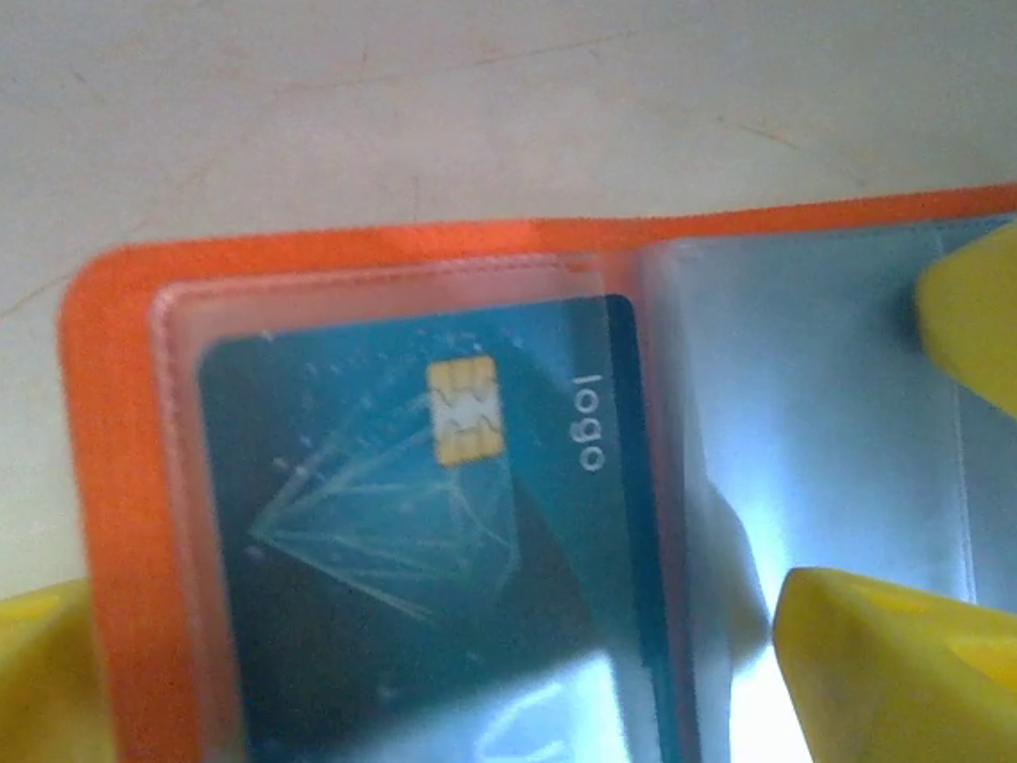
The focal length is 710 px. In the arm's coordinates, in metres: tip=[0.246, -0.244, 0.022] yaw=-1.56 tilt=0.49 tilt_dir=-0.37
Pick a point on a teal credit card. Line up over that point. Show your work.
Teal credit card: at (431, 481)
Going straight down, the gripper lands at: (457, 607)
Offset right in the picture ≈ -0.005 m
Offset up in the picture ≈ 0.018 m
Picture right, in the arm's axes = (cos(yaw), sin(yaw)) = (cos(-1.56), sin(-1.56)) = (0.011, -1.000)
Picture up, in the arm's axes = (-sin(yaw), cos(yaw)) = (1.000, 0.011)
Move = offset right × picture right + offset up × picture up = -0.005 × (0.011, -1.000) + 0.018 × (1.000, 0.011) = (0.018, 0.005) m
Goal = tip + move = (0.246, -0.244) + (0.018, 0.005) = (0.264, -0.239) m
Distance to move = √(0.018² + 0.005²) = 0.019 m
Already lined up (within 0.02 m)? 0.019 < 0.02, so yes
